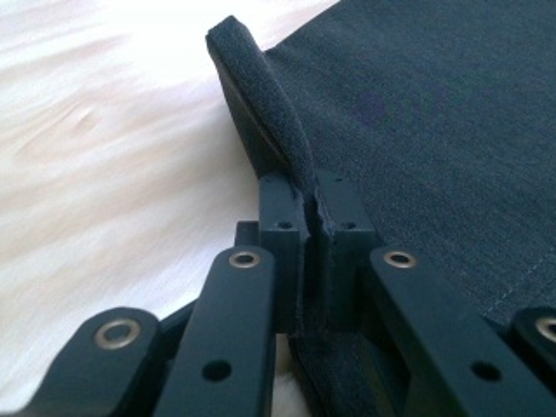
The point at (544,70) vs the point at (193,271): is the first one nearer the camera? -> No.
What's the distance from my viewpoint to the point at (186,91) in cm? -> 14.9
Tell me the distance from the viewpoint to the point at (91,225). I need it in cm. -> 12.2
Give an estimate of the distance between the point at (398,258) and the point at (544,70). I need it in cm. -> 13.0
